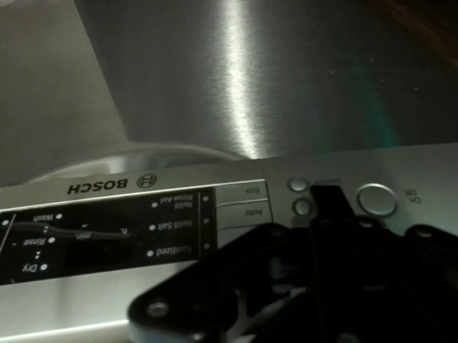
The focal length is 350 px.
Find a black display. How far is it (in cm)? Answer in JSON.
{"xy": [93, 236], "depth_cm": 18.3}
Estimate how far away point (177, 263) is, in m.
0.171
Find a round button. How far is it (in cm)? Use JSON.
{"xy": [375, 196], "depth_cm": 19.5}
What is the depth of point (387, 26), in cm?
42.7
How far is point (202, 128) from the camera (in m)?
0.278
